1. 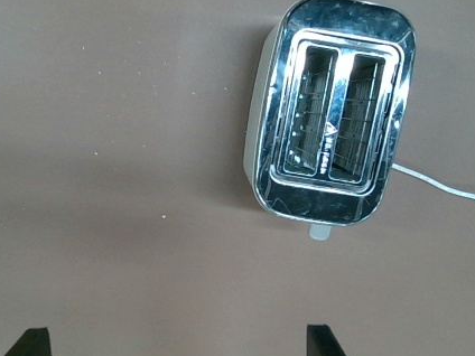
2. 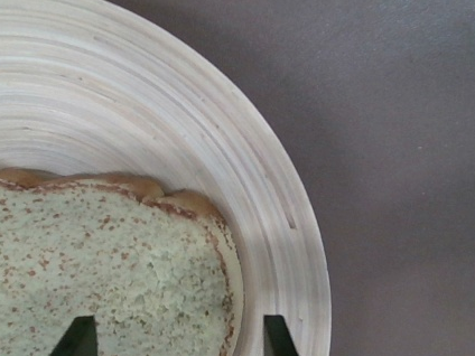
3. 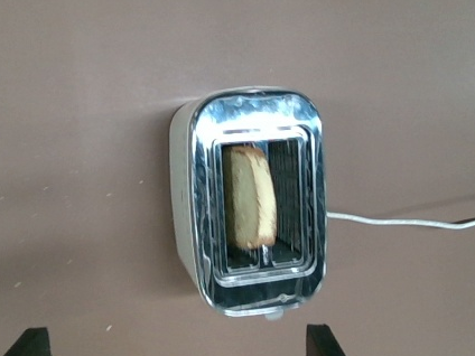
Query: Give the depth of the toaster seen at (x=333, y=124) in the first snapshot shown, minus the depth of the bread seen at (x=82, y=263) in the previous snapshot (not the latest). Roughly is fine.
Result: 27 cm
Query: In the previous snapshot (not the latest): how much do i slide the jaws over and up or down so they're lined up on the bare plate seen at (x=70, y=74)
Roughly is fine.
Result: left by 5 cm and up by 10 cm
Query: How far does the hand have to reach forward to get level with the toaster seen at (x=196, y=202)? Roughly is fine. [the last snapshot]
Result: ~29 cm
